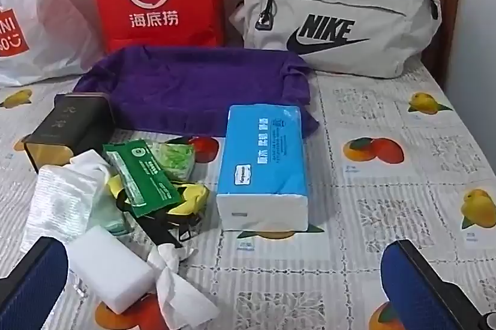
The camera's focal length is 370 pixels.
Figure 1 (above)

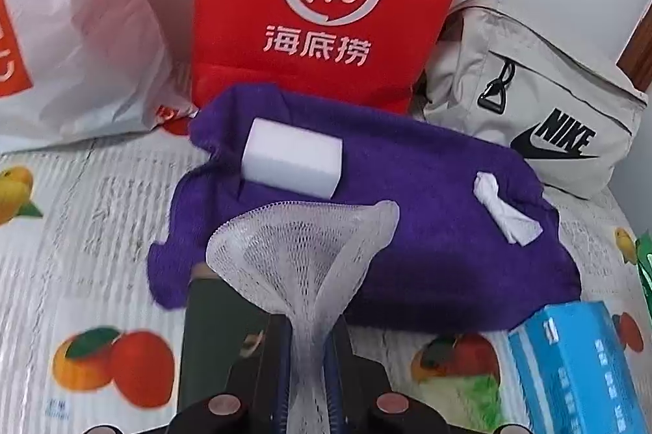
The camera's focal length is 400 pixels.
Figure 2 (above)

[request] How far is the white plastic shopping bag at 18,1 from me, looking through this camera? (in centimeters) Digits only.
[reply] 17.5
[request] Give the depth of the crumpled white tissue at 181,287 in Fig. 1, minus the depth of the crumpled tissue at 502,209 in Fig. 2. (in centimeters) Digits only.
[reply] -6.2
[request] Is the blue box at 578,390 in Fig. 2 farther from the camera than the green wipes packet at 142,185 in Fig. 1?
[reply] nope
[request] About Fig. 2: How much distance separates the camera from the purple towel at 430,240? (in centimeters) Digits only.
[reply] 34.4
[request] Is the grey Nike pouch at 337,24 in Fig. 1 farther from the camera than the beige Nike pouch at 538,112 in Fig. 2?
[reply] yep
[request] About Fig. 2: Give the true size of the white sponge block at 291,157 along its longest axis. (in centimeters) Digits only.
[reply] 8.1
